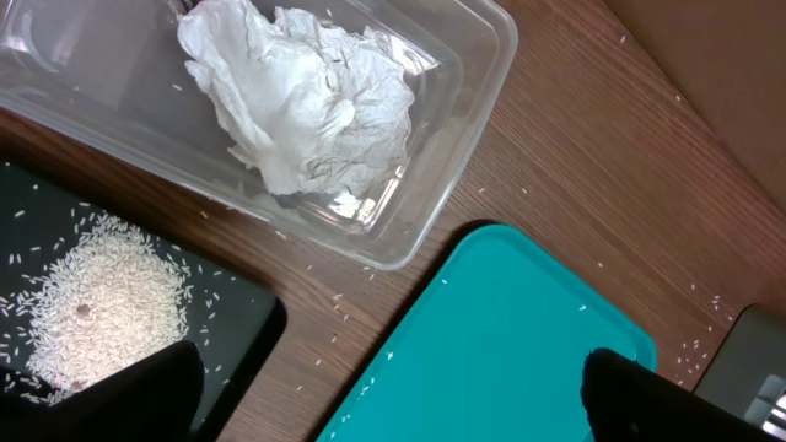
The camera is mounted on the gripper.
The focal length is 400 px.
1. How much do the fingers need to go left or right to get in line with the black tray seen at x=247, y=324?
Left by 5.0 inches.
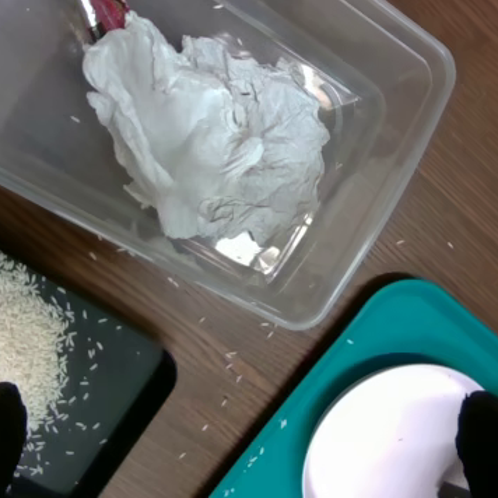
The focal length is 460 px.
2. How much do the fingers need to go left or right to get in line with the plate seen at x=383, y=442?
Right by 4.9 inches.
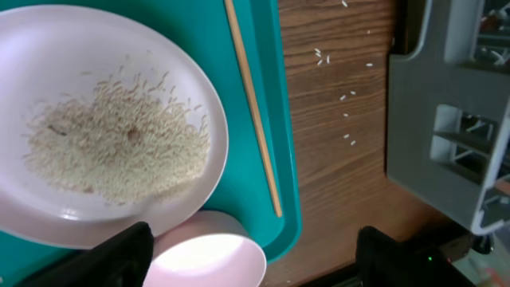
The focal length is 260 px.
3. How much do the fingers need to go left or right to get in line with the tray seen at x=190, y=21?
Left by 1.8 inches.
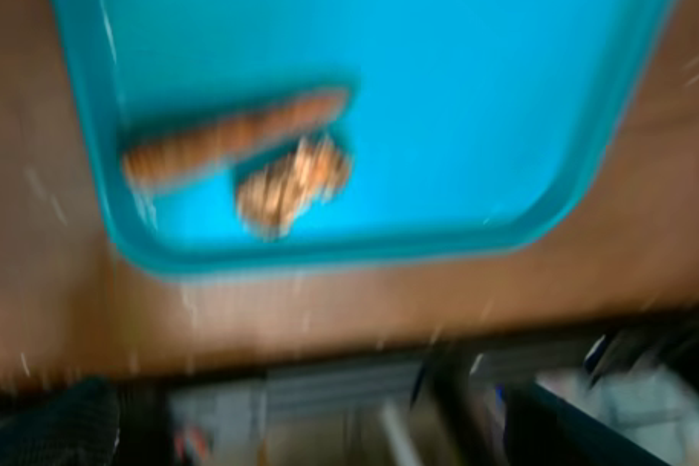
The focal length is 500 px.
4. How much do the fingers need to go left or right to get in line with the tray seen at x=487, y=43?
Right by 3.7 inches.
